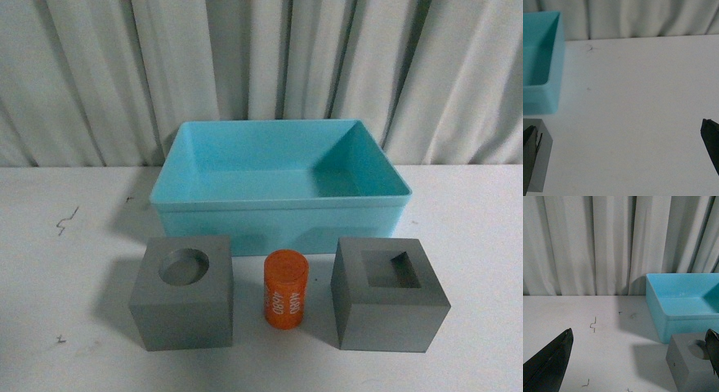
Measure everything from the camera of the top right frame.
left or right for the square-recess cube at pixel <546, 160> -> Left
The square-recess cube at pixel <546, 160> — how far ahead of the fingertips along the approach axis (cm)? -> 16.0cm
